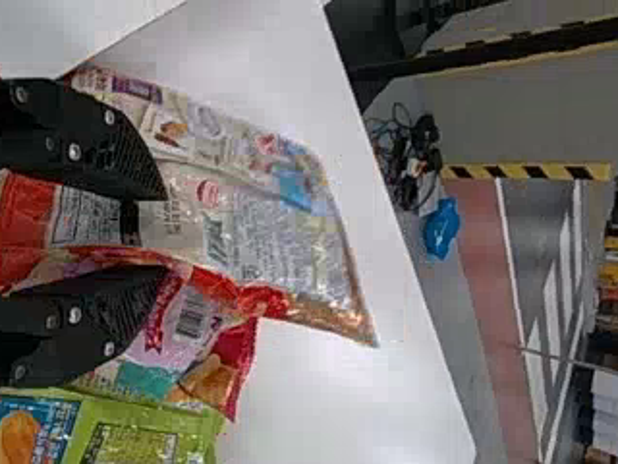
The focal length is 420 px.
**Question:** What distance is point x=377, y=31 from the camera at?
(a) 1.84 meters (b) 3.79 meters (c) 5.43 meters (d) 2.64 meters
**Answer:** (a) 1.84 meters

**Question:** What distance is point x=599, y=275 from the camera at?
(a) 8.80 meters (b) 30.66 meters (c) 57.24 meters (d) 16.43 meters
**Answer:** (a) 8.80 meters

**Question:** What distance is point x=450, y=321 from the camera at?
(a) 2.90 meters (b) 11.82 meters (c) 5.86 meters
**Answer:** (a) 2.90 meters

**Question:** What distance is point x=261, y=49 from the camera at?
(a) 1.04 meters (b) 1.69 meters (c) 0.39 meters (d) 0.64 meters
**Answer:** (c) 0.39 meters

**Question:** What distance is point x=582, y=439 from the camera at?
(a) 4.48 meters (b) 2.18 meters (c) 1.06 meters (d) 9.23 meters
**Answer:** (d) 9.23 meters

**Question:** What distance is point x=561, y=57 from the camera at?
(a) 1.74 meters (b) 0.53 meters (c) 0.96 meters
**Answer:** (a) 1.74 meters

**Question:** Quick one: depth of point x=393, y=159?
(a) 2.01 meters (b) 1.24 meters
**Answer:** (a) 2.01 meters

